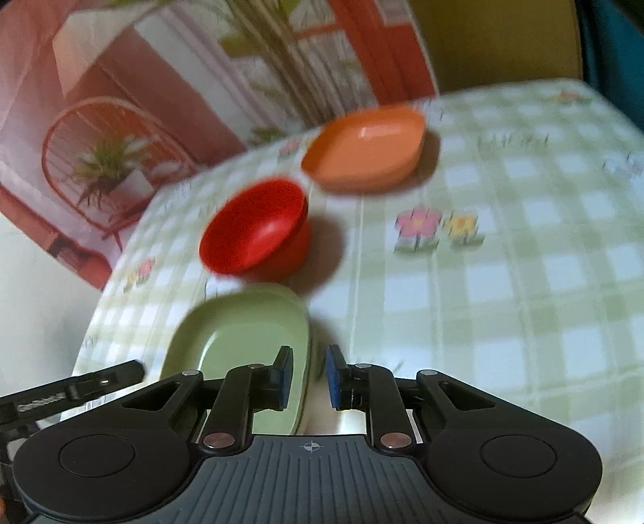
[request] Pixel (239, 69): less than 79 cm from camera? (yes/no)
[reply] Yes.
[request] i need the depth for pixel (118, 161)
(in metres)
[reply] 0.564 m.
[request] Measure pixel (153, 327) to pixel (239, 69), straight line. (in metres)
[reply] 0.432 m.
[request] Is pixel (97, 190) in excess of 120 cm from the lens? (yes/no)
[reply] No.
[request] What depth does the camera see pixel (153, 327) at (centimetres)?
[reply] 35.5 cm.
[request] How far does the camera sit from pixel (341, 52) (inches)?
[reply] 14.7 in.
